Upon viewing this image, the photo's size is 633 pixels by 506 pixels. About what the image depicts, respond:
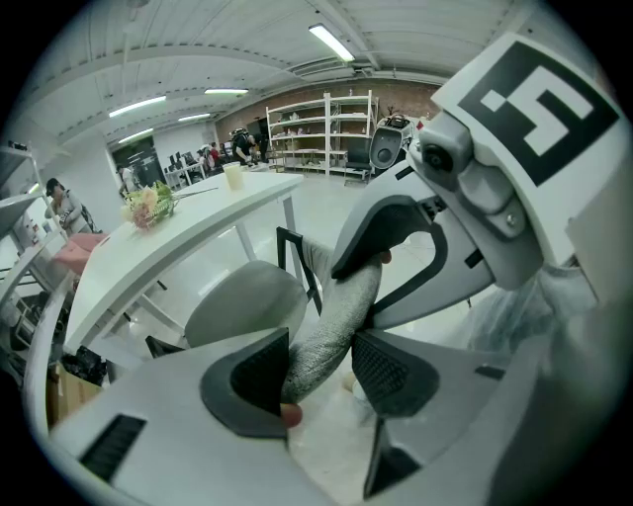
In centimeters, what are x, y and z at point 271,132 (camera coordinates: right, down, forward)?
(-134.1, -360.1, 364.9)

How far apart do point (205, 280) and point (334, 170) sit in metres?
3.60

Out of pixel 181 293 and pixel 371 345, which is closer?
pixel 371 345

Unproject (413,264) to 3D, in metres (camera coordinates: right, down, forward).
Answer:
(0.889, 0.104, 1.218)

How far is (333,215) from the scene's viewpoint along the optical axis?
1.89m

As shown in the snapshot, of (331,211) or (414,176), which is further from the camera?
(331,211)

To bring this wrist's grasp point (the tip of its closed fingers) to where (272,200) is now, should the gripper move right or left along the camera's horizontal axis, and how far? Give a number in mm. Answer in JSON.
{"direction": "left", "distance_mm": 152}

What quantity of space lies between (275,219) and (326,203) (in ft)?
2.76

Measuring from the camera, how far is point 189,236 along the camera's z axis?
0.26 m

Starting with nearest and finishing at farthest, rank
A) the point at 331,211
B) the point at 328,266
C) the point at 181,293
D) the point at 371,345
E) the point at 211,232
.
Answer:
1. the point at 371,345
2. the point at 328,266
3. the point at 211,232
4. the point at 181,293
5. the point at 331,211

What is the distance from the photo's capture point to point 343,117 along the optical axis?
262.4cm

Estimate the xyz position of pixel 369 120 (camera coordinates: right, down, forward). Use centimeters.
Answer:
(110.1, -277.0, 239.0)

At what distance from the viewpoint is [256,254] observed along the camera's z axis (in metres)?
1.37

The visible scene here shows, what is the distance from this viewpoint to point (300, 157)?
3.78m

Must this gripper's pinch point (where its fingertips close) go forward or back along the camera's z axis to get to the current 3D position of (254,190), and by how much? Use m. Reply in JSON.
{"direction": "forward", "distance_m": 0.284}

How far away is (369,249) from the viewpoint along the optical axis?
0.12 metres

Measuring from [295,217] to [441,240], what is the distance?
58.6 cm

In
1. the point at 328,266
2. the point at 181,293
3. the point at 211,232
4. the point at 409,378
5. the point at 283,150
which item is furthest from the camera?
the point at 283,150

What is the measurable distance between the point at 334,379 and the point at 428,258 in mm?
1339

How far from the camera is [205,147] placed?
134.87 inches

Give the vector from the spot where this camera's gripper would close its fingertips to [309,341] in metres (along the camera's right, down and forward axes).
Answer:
(-0.013, 0.006, -0.019)

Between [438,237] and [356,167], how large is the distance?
3374mm

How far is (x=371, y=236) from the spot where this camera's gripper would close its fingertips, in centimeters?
7.7

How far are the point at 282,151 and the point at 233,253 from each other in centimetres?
382.9

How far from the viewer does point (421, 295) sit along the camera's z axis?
2.93 inches

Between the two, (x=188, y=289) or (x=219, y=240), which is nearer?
(x=188, y=289)

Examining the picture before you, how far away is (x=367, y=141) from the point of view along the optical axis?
2.59 metres
